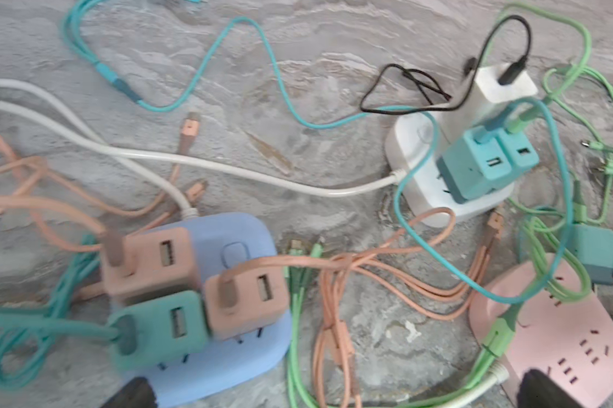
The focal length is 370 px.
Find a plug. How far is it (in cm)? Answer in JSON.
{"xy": [245, 300], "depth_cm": 18.5}
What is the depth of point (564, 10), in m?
0.524
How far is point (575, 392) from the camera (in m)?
0.257
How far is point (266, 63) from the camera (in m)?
0.349
